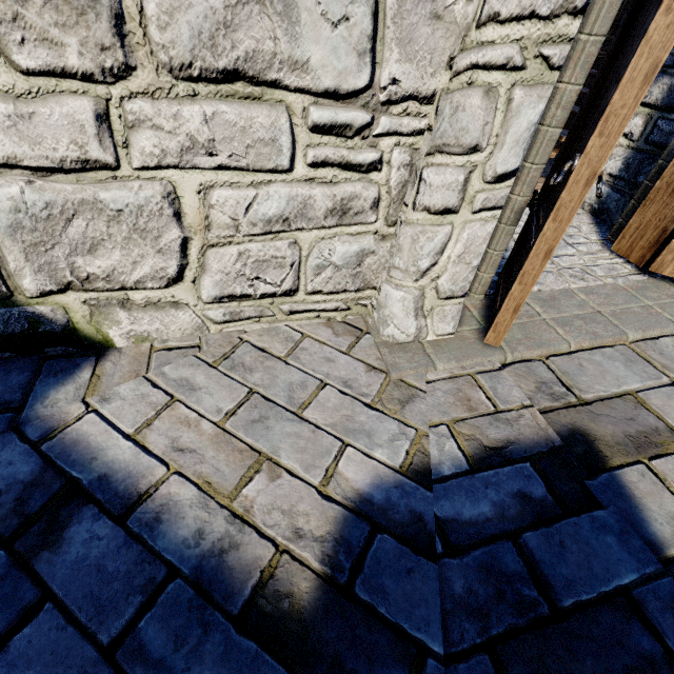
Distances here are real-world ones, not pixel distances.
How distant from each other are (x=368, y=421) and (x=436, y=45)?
69.0 inches

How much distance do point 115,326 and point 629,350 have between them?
3.42 meters

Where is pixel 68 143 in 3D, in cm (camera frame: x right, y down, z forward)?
(-107, -77, 134)

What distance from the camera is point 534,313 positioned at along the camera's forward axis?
2.58 m

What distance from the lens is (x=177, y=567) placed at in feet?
4.17

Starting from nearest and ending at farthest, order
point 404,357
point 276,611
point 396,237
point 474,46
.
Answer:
point 276,611 → point 474,46 → point 396,237 → point 404,357

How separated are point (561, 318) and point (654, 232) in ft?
4.84

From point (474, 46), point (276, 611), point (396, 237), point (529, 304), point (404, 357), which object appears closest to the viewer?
point (276, 611)

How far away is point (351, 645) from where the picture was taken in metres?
1.16

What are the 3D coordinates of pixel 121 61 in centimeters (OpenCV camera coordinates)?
(-78, -100, 122)

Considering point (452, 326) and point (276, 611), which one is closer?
point (276, 611)

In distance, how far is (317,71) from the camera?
139 centimetres

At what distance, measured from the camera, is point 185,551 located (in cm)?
131

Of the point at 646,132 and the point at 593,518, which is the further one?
the point at 646,132

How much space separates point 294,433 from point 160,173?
136 cm

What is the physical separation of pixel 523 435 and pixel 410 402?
624mm

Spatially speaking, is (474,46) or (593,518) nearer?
(474,46)

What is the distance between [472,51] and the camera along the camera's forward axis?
4.48 feet

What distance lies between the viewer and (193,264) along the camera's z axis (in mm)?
1827

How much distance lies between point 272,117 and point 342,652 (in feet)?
6.80

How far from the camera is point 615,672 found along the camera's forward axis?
1.17 metres

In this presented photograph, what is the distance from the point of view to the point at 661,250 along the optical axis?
9.73 ft

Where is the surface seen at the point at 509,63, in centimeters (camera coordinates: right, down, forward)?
(67, -107, 132)
